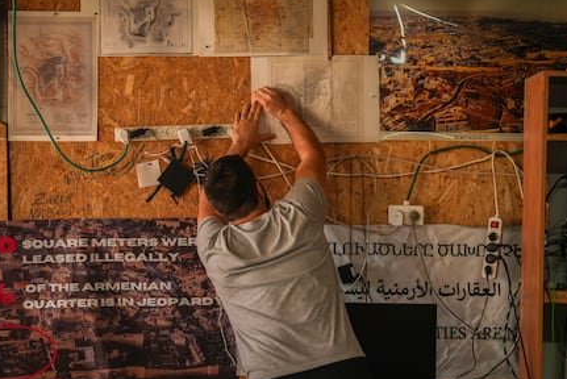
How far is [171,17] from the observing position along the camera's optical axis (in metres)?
2.58

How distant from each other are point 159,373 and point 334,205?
104 centimetres

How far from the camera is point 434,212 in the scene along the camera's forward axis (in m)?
2.64

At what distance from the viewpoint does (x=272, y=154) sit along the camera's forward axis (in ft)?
8.59

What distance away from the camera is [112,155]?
2615mm

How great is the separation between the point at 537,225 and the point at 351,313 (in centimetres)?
80

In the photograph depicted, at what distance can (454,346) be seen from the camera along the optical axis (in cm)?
263

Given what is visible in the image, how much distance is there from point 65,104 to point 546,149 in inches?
77.4

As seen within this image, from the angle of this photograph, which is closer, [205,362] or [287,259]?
[287,259]

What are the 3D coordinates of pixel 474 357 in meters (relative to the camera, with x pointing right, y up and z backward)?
(0.81, -0.71, -2.63)

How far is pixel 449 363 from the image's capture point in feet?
8.64

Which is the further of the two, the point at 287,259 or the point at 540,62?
the point at 540,62

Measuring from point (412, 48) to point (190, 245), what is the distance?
1269 mm

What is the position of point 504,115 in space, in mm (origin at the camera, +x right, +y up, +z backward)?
(940, 317, -2601)

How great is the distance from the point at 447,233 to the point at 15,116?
6.29 feet

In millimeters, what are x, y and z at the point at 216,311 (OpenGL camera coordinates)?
(-287, -520, -2624)

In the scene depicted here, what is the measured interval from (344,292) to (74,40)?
1.58 m

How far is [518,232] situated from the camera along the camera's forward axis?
2.61 m

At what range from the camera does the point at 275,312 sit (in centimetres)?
200

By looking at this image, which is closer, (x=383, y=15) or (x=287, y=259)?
(x=287, y=259)

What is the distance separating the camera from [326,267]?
209 centimetres
